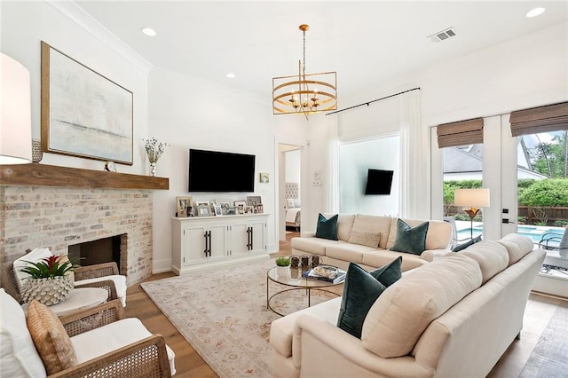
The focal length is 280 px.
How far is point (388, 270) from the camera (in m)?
1.667
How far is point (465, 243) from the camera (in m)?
2.387
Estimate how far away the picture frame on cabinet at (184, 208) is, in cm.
457.0
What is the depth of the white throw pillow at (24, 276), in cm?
206.2
